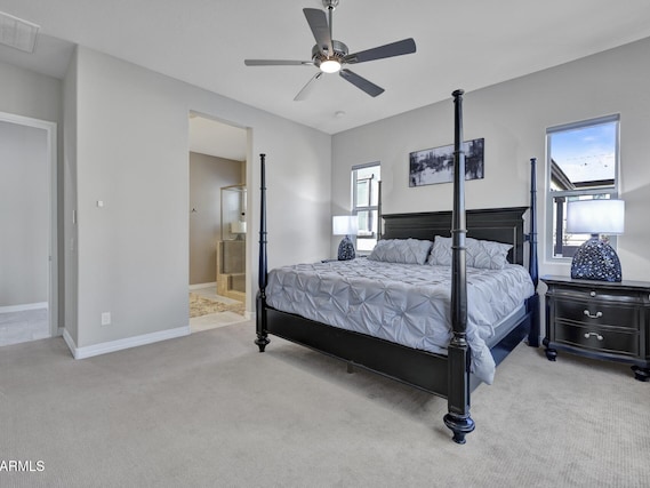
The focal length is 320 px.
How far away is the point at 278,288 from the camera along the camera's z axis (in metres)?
3.14

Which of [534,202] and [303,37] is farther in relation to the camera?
[534,202]

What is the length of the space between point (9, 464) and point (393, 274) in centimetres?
266

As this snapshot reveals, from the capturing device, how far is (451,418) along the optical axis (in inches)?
71.8

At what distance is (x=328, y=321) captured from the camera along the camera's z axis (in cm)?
260

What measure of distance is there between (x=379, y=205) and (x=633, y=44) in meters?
3.13

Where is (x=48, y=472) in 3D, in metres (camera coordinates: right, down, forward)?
(-1.36, 1.12, 1.60)

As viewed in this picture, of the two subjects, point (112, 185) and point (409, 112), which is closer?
point (112, 185)

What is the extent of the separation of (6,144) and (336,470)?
620 centimetres

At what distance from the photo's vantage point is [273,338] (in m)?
3.70

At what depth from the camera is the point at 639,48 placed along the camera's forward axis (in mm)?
2928

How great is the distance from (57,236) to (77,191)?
3.39 feet

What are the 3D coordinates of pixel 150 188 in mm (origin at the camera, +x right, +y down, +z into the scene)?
(-1923, -616, 3576)

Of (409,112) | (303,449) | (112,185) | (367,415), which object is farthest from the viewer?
(409,112)

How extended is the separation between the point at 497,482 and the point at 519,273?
2092 mm

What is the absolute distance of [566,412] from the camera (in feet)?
6.96

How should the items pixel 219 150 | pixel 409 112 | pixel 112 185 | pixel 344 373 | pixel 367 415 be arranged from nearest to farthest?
pixel 367 415, pixel 344 373, pixel 112 185, pixel 409 112, pixel 219 150

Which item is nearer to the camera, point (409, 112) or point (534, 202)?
point (534, 202)

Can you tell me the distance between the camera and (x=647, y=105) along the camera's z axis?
290 centimetres

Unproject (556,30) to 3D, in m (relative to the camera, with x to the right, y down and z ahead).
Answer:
(2.03, -1.86, 2.79)

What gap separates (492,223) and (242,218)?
5.47m

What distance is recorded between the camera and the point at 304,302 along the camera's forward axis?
2.83 m

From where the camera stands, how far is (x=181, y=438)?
187cm
